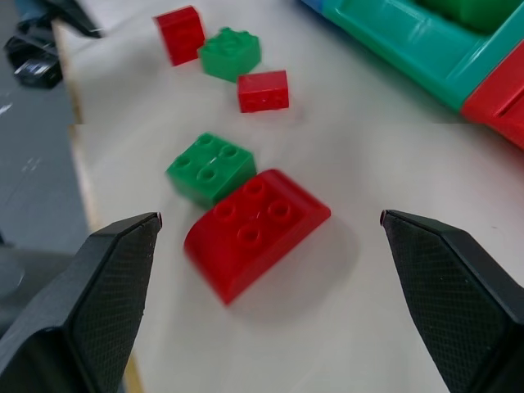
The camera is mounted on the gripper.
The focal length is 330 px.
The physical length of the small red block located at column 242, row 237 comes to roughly two inches.
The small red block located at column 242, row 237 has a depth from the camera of five inches.
